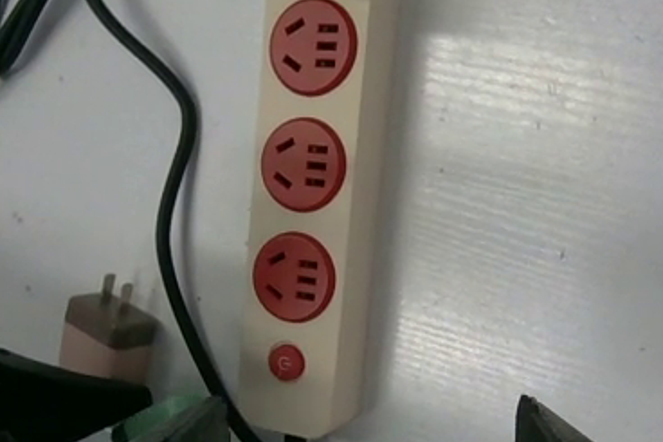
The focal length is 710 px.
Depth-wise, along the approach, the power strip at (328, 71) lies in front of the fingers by 7in.
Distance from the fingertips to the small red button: 6in.
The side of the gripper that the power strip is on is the left.
